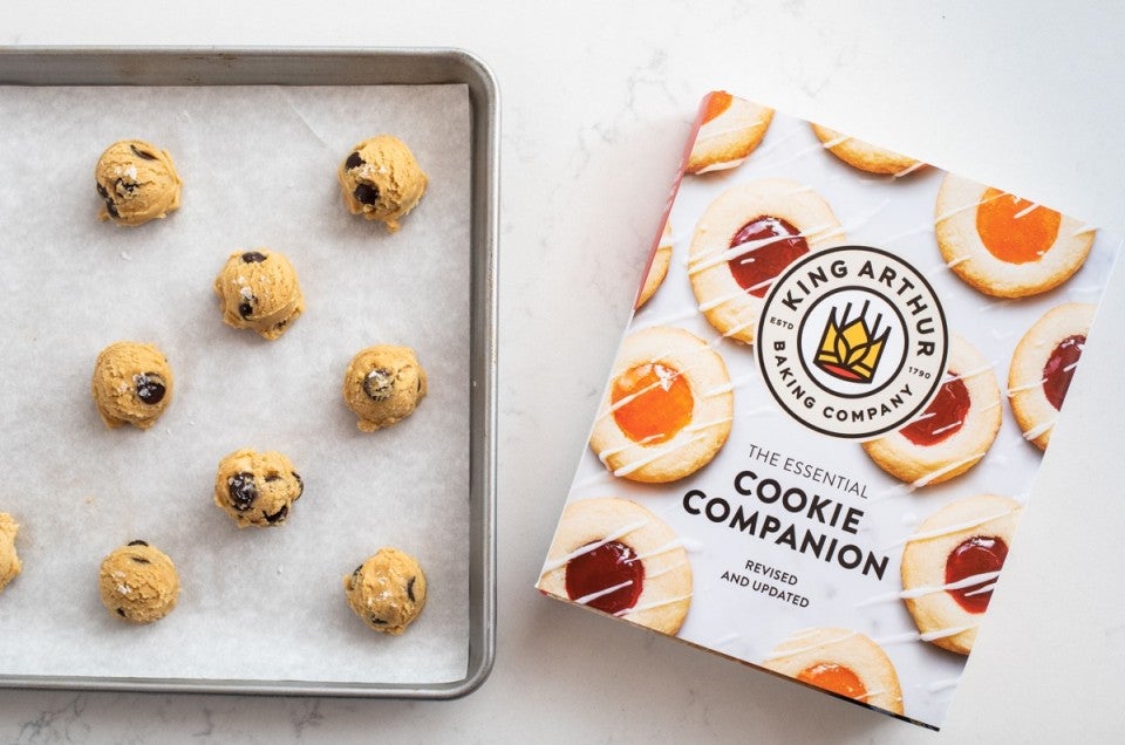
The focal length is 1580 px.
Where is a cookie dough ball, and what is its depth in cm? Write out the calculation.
Pixel: (381, 180)
Edge pixels: (370, 138), (395, 230)
Apparent span = √((395 − 370)² + (230 − 138)²) = 95 px
Physical span ≈ 4.7 cm
Distance = focal length × physical span / apparent span = 1580 × 4.7 / 95 = 78.2 cm
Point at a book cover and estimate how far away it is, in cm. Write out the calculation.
Pixel: (827, 411)
Edge pixels: (738, 660), (916, 163)
Apparent span = √((916 − 738)² + (660 − 163)²) = 528 px
Physical span ≈ 25.7 cm
Distance = focal length × physical span / apparent span = 1580 × 25.7 / 528 = 76.9 cm
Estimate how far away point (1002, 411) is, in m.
0.770
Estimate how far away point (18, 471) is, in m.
0.812
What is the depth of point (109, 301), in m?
0.813
